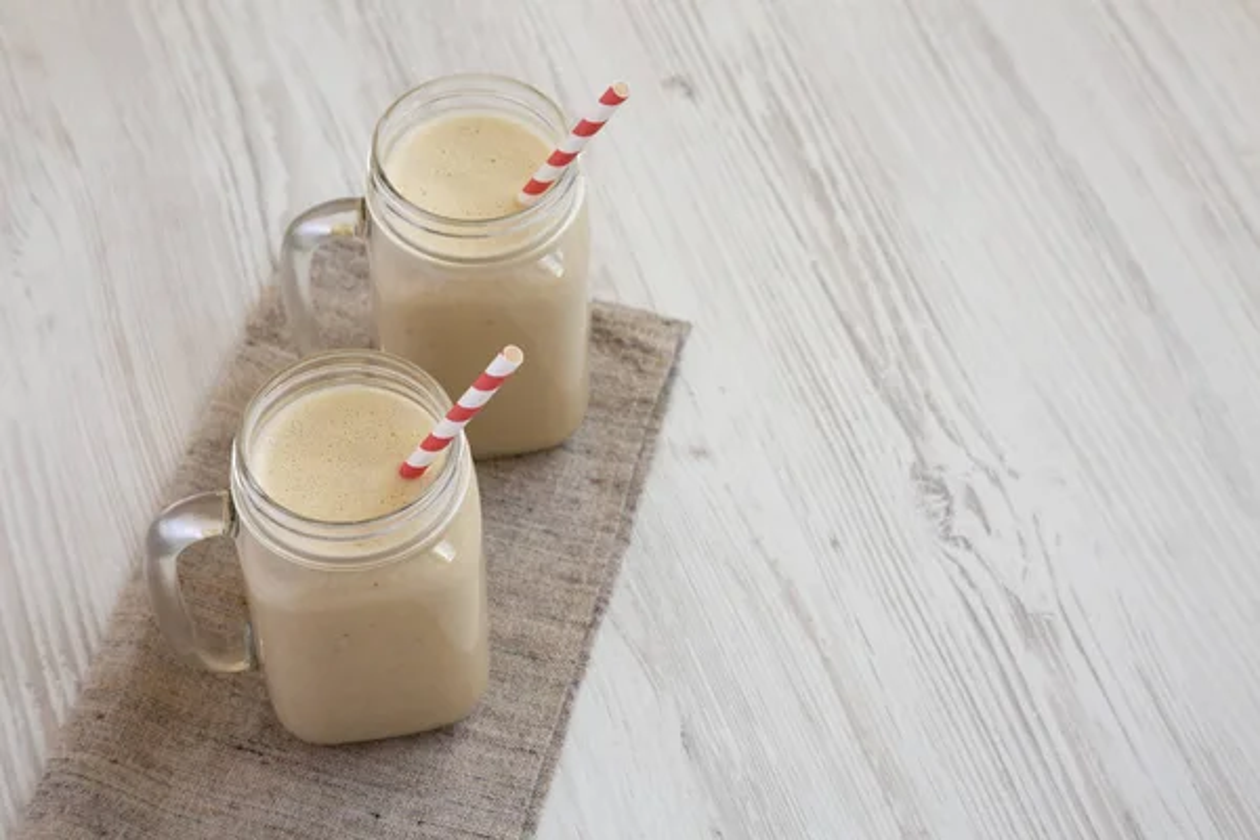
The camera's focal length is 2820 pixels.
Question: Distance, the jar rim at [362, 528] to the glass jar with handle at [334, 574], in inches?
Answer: ~0.9in

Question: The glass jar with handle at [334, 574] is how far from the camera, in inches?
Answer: ~35.4in

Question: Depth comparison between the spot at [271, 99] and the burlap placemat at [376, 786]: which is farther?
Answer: the spot at [271, 99]

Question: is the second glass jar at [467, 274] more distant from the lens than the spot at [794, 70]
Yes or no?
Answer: no

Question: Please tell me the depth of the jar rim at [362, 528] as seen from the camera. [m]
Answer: ~0.886m

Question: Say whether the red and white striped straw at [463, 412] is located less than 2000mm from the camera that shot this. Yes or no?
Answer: yes

